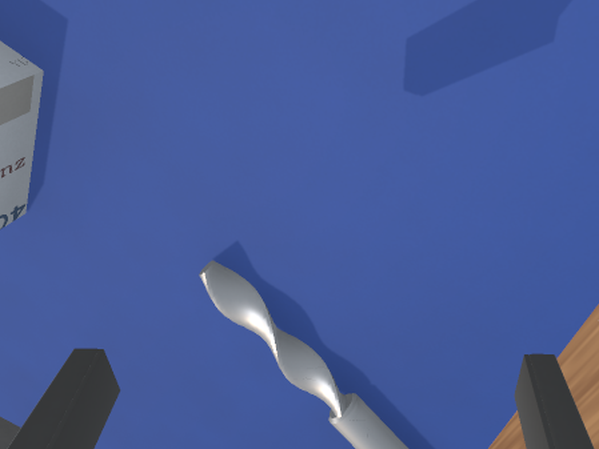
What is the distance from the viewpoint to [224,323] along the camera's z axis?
19.0 centimetres

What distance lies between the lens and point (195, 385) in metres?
0.220

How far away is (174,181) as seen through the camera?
0.164m

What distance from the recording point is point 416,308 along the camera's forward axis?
0.491ft

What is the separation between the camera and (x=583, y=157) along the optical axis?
108mm

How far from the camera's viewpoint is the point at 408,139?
12.3 centimetres

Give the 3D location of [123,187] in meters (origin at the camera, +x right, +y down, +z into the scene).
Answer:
(-0.051, -0.011, 0.174)

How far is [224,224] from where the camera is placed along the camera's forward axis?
6.47 inches

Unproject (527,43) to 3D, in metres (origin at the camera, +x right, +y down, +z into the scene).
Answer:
(0.043, -0.034, 0.101)

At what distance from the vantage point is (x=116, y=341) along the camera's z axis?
0.226m

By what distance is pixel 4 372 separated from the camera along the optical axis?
0.284m
